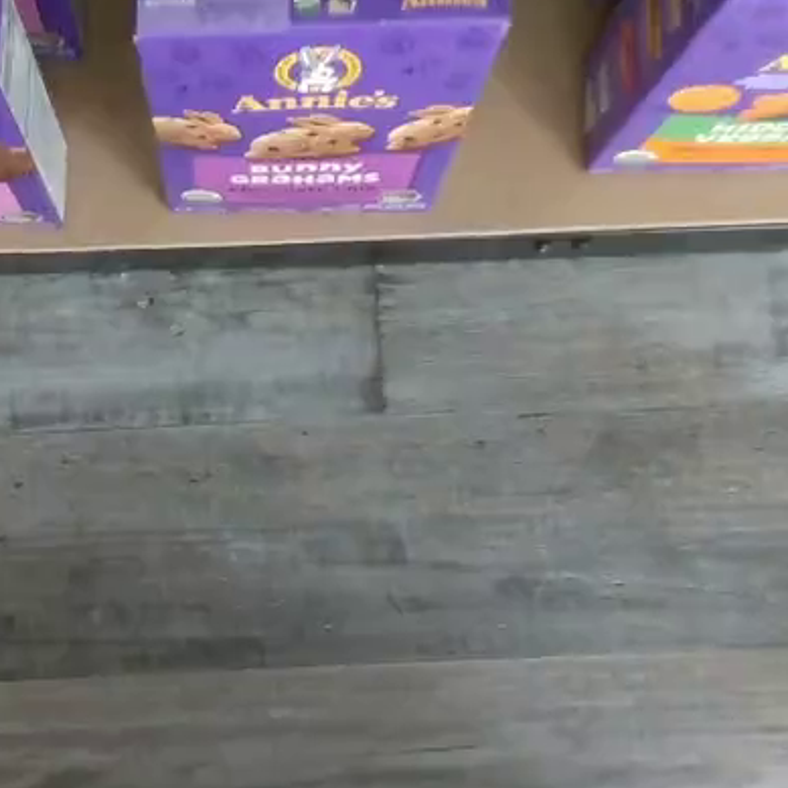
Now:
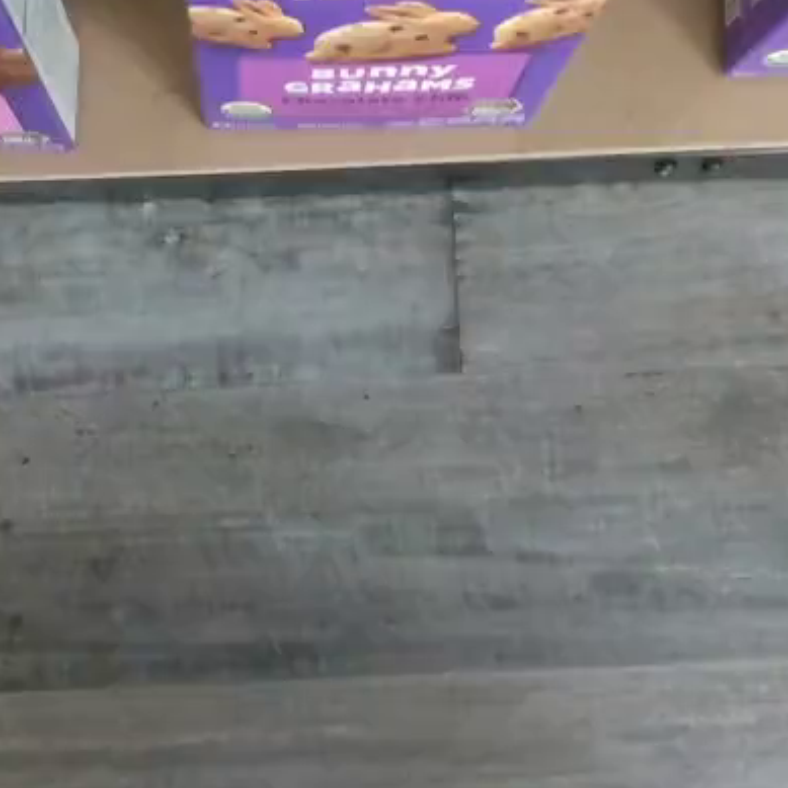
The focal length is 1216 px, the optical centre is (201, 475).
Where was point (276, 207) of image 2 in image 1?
[229, 277]
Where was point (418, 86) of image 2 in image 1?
[335, 179]
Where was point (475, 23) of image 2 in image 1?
[371, 130]
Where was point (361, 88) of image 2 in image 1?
[291, 180]
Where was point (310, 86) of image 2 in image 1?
[251, 178]
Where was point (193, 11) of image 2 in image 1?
[156, 120]
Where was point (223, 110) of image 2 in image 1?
[183, 197]
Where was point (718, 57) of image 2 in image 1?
[582, 158]
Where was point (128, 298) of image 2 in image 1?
[106, 351]
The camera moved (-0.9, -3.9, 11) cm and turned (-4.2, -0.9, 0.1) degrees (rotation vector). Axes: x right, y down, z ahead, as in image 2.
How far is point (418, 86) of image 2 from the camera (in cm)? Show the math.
Match in image 1: (335, 179)
Lens distortion: small
With the camera's turn undone = (335, 179) rotated by (4.2, 0.9, -0.1) degrees = (357, 82)
Shift in x = 357 - 418 = -61 px
Pixels from centre = 357 - 201 = 156 px
Depth = (focal length * move right - pixels from centre * move ahead) / shift = (1216 * (-0.9) - 156 * 11) / (-61) = (-1094.4 - 1716) / (-61) = -2810.4 / (-61) = 46.1 cm
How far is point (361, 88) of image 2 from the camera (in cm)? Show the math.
Match in image 1: (291, 180)
Lens distortion: small
With the camera's turn undone = (291, 180) rotated by (4.2, 0.9, -0.1) degrees = (312, 83)
Shift in x = 312 - 361 = -49 px
Pixels from centre = 312 - 201 = 111 px
Depth = (focal length * move right - pixels from centre * move ahead) / shift = (1216 * (-0.9) - 111 * 11) / (-49) = (-1094.4 - 1221) / (-49) = -2315.4 / (-49) = 47.3 cm
